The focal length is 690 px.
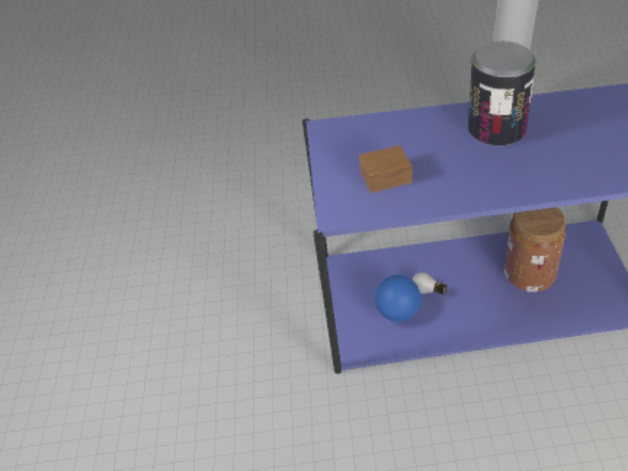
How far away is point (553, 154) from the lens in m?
0.82

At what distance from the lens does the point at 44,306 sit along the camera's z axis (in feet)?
3.65

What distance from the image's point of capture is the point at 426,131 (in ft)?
2.86

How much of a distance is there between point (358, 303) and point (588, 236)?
1.266 ft

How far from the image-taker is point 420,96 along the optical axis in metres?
1.39

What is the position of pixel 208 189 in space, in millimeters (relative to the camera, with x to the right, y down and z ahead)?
(-186, -82, 1258)

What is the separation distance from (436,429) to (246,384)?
26.5 centimetres

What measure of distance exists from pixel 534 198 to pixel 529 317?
27.2cm

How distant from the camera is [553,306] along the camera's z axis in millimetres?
991

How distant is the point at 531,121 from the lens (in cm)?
86.6

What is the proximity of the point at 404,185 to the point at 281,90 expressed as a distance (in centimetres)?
70.8

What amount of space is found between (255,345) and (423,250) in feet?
0.98

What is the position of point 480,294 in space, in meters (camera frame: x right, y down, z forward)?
(0.248, 0.088, 1.020)

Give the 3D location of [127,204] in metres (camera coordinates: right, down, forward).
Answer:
(-0.326, -0.056, 1.253)

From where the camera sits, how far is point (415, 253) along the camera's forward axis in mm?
1089

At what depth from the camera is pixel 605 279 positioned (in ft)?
3.32

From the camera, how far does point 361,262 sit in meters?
1.09
